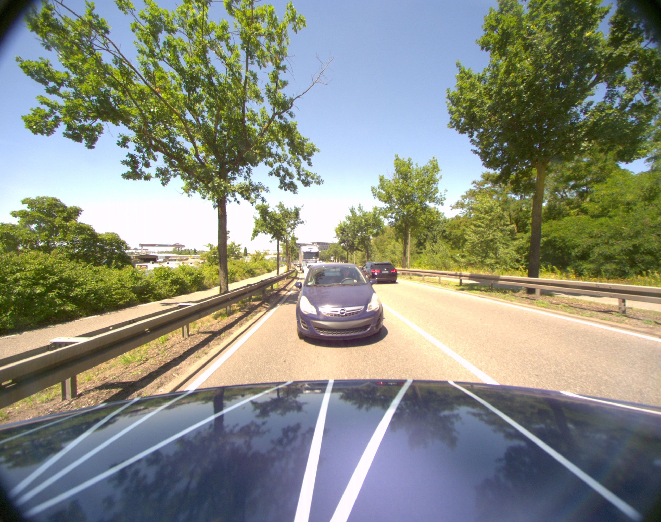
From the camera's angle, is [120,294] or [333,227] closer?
[120,294]

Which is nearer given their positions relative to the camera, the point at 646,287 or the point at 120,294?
the point at 120,294

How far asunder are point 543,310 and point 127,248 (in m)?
19.1

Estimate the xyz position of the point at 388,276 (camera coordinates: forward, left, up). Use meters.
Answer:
(12.82, -3.10, -0.74)

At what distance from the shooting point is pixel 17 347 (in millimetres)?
4320

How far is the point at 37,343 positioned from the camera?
4499 millimetres

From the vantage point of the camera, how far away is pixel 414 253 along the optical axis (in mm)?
40244

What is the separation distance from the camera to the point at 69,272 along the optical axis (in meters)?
6.29

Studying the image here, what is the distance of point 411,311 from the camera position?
7256mm

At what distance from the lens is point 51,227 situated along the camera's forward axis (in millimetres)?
11129

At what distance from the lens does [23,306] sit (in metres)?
5.10

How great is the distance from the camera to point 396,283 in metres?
13.1

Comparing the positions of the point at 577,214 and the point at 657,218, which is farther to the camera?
the point at 577,214

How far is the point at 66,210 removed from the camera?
1260cm

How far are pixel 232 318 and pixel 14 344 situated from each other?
3836 mm

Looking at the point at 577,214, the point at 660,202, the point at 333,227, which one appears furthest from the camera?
the point at 333,227

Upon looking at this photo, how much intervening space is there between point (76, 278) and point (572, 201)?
31.4 metres

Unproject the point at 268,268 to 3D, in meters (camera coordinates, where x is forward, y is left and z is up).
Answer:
(32.81, 8.97, -0.65)

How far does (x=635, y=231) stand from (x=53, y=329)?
2218 cm

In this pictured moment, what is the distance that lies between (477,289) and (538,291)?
3961 millimetres

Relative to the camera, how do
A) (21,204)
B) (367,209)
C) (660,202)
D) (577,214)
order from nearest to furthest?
(21,204) → (660,202) → (577,214) → (367,209)

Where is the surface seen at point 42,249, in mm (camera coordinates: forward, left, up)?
(10243, 12745, 604)

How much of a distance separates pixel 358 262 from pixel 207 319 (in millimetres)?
56857
